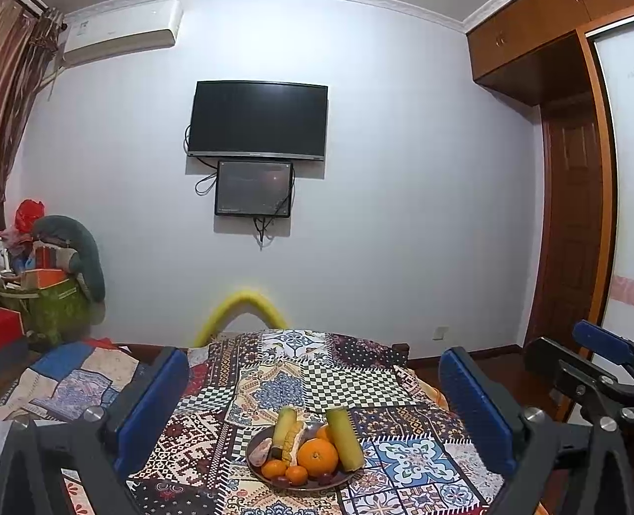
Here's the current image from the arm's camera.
**How far from the camera would you say the smaller dark screen at <254, 189> is? I need it in feet.**
4.9 ft.

**Measure the black television at <258, 120> to the door at <567, 236>, straight line. I need it in feet.**
7.0 ft.

**In this image, which is closer: the black television at <258, 120> or the fruit plate at <310, 485>?**
The fruit plate.

